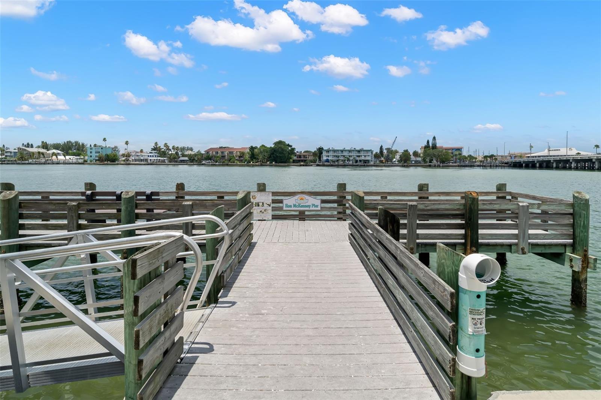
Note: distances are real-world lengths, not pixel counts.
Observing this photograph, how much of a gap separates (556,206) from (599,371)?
3.77 metres

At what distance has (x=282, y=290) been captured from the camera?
6.55 m

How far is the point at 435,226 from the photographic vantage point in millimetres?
9031

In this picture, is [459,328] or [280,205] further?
[280,205]

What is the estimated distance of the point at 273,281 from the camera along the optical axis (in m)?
7.00

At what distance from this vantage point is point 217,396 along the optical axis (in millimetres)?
3598

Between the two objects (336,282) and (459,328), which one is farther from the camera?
(336,282)

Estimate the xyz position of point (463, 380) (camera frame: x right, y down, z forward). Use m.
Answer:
(1.41, 1.56, 3.46)

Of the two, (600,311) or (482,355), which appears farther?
(600,311)

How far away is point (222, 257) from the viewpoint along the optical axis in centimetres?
566

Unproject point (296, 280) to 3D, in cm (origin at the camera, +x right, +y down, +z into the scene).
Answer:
(-6, 142, 709)

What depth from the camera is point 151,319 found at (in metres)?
3.48

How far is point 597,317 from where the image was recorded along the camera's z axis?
349 inches

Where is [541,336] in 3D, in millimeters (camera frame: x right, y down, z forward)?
(4715, 2676, 7844)

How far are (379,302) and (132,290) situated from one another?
3.86 metres

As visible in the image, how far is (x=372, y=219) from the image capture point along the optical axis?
12422 millimetres

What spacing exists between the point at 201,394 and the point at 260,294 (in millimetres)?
2746

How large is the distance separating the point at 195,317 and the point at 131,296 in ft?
7.74

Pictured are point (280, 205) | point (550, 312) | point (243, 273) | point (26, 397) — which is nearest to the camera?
point (26, 397)

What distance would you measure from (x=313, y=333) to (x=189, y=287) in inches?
63.5

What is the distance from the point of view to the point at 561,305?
383 inches

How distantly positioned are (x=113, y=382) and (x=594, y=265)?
32.7 ft

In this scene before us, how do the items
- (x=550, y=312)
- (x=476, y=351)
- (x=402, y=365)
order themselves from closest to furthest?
1. (x=476, y=351)
2. (x=402, y=365)
3. (x=550, y=312)
